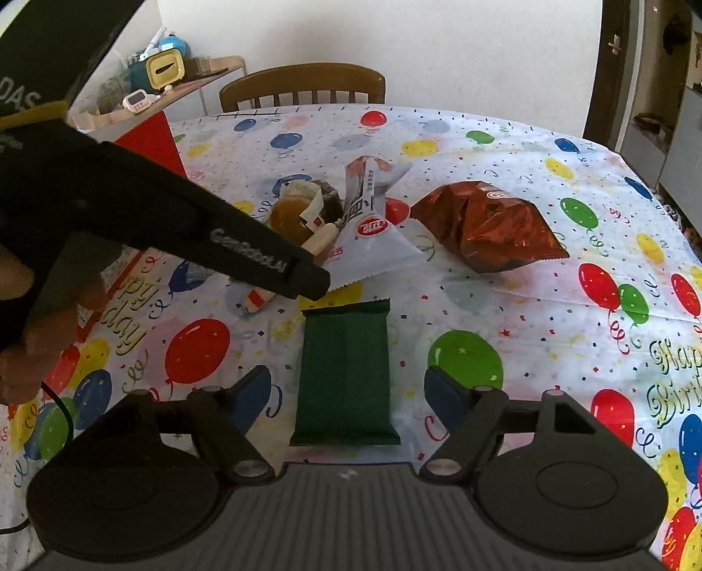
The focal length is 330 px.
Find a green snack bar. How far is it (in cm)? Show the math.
Position in the image: (345, 377)
Opposite edges: (301, 373), (388, 372)
Size in the image = √((388 − 301)² + (373 − 372)²) = 87 px
Real size ≈ 4.6 cm
Depth = focal length × real size ÷ size in the image = 330 × 4.6 ÷ 87 = 17.4 cm
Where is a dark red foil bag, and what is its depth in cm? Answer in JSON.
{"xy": [496, 230], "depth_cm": 17.7}
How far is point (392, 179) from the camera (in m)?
0.220
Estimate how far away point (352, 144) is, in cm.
36.7
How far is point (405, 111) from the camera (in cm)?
44.0
